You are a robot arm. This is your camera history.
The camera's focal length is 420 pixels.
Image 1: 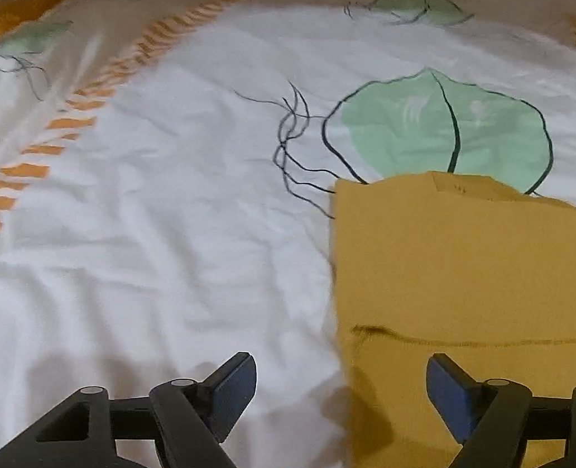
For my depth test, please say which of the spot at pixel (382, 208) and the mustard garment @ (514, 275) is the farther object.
The spot at pixel (382, 208).

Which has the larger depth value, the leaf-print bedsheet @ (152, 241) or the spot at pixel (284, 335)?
The leaf-print bedsheet @ (152, 241).

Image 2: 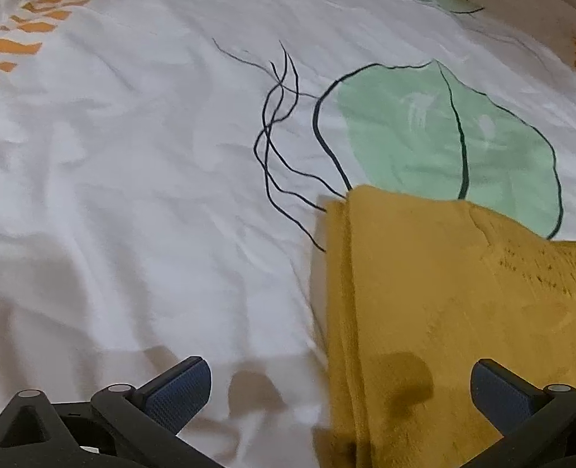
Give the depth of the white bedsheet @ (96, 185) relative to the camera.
20.8 cm.

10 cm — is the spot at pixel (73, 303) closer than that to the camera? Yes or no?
No.

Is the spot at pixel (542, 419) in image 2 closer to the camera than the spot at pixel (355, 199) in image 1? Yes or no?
Yes.

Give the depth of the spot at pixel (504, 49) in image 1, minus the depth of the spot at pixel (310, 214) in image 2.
30.7 cm.

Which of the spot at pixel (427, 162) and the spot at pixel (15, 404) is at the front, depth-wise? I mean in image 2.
The spot at pixel (15, 404).

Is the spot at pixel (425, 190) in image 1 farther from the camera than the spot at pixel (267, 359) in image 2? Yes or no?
Yes.

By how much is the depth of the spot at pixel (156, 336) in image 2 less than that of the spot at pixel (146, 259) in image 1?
8.6 cm.

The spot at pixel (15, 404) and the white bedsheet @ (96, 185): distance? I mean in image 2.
14.8 cm.

